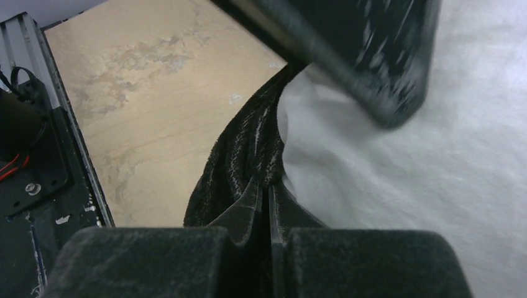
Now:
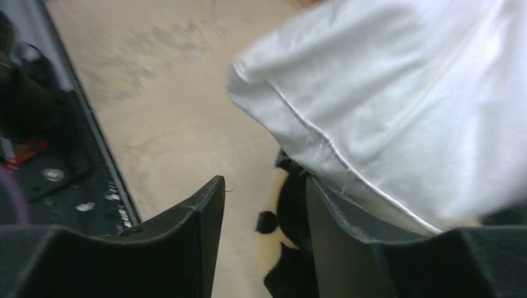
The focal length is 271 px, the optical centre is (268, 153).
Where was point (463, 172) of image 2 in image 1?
moved
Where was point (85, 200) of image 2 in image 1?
[63, 212]
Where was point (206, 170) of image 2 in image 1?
[181, 176]
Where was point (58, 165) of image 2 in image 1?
[39, 179]
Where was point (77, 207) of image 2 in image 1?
[55, 220]
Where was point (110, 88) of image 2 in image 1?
[96, 103]
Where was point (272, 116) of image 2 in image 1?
moved
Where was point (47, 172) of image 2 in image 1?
[29, 187]
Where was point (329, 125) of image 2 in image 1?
moved
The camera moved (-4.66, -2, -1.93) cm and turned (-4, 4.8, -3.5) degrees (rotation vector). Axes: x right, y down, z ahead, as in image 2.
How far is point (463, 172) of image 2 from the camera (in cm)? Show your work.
Same point in image 1: it moved, so can't triangulate
Depth ≈ 11.4 cm
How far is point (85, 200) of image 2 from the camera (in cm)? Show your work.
Same point in image 1: (63, 212)
Lens distortion: small
With the camera's turn undone = (63, 212) rotated by (4, -4.8, 3.5) degrees = (25, 182)
Parallax in x = 25 − 85 = -60 px
Pixels from centre = 25 − 268 = -243 px
Depth = (focal length × move right − pixels from centre × move ahead) ÷ parallax = (271 × (-4.66) − (-243) × (-1.93)) ÷ (-60) = (-1262.86 − 468.99) ÷ (-60) = -1731.85 ÷ (-60) = 28.9 cm
